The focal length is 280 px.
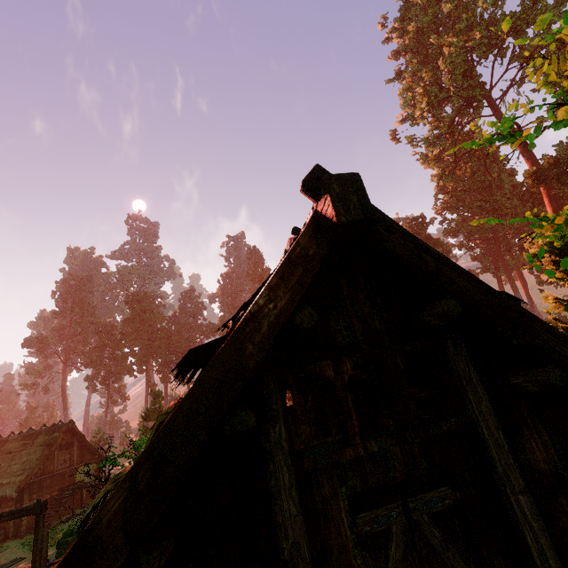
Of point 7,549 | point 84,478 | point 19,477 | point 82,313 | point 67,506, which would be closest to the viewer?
point 7,549

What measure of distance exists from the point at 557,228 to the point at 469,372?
2593mm

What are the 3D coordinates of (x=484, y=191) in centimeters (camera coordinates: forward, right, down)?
(4022, 2834, -1313)

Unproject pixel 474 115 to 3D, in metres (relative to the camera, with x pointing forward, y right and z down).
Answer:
(37.50, 25.14, -22.21)

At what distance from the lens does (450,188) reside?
44906mm

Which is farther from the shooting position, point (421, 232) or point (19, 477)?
point (421, 232)

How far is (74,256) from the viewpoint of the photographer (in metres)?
78.3

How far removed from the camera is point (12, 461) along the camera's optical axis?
26328 millimetres

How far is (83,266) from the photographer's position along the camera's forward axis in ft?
247

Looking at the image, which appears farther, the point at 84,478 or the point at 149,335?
the point at 149,335

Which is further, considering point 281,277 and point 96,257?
point 96,257

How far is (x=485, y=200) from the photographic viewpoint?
40.7 metres

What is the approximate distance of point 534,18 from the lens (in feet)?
84.1

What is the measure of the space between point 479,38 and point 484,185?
60.9 ft

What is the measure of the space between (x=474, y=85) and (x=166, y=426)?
41861 millimetres

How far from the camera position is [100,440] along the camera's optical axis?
40.8m

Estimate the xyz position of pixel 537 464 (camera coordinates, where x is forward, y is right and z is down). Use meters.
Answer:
(2.79, 2.49, 1.78)

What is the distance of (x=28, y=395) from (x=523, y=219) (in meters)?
106

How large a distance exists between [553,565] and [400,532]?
126 cm

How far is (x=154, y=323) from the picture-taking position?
59156mm

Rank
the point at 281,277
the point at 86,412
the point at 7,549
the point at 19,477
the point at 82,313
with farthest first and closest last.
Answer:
1. the point at 86,412
2. the point at 82,313
3. the point at 19,477
4. the point at 7,549
5. the point at 281,277

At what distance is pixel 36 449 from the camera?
2644 cm

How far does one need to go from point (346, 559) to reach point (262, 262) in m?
63.3
